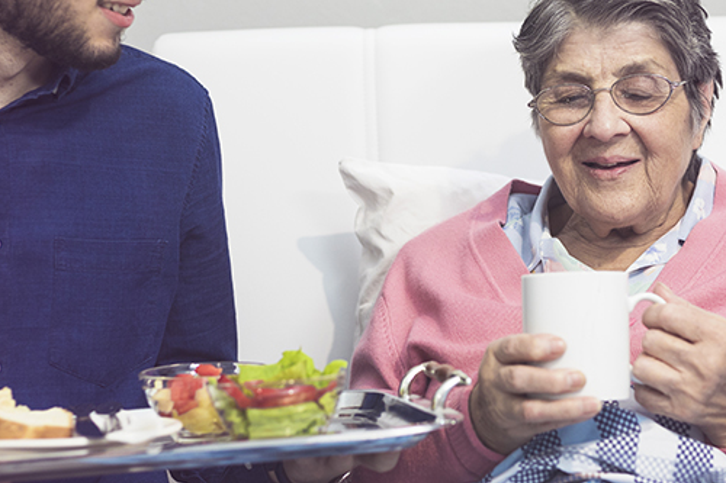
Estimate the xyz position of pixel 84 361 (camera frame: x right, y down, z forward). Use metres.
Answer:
(-0.35, 0.15, 1.30)

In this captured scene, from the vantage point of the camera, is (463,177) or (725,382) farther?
(463,177)

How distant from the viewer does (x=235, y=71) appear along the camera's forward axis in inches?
69.5

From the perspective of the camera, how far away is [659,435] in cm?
108

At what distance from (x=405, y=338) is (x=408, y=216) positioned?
273 mm

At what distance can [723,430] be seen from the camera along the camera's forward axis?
3.54 feet

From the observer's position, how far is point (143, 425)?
3.24 feet

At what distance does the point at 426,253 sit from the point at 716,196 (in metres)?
0.42

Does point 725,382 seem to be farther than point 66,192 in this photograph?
No

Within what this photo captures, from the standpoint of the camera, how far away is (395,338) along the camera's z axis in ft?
4.65

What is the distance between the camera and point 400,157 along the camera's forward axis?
1778 mm

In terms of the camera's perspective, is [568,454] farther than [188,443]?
Yes

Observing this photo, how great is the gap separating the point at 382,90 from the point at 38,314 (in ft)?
2.46

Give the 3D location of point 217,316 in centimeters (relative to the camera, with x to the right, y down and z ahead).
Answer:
(-20, 11, 145)

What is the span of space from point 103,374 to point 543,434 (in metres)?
0.56

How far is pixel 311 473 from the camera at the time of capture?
1.19 m

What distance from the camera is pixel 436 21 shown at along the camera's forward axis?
6.90 feet

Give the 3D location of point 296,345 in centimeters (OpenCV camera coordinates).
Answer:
(-11, 17, 172)

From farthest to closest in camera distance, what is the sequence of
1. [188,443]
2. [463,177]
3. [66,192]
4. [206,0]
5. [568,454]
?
[206,0], [463,177], [66,192], [568,454], [188,443]

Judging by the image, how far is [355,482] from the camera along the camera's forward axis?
1.31 meters

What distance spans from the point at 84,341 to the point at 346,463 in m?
0.38

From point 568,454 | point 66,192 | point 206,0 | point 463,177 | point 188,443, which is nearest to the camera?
point 188,443

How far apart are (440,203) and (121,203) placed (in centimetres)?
54
